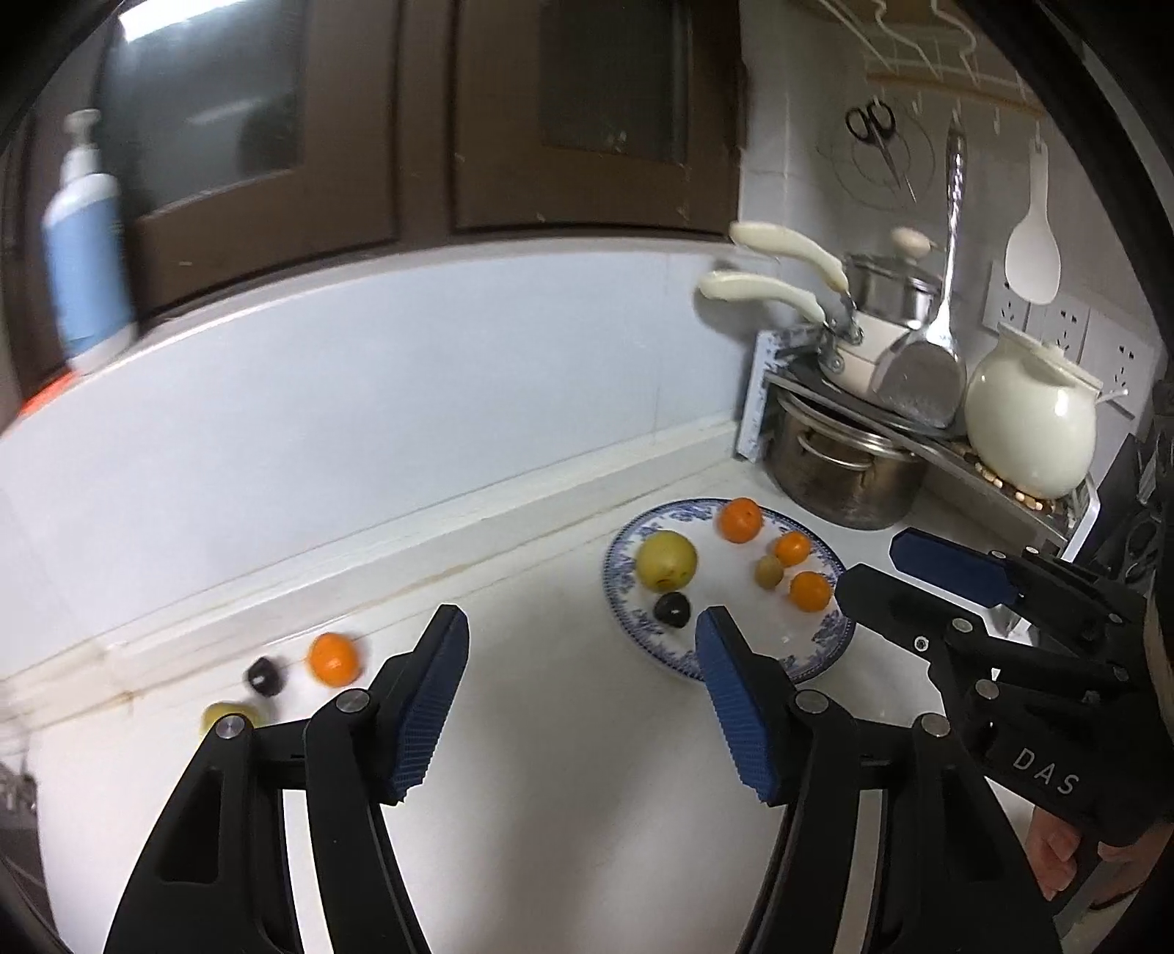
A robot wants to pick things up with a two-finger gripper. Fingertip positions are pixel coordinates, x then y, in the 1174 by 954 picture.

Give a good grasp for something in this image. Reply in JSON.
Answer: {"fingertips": [[238, 677], [303, 691]]}

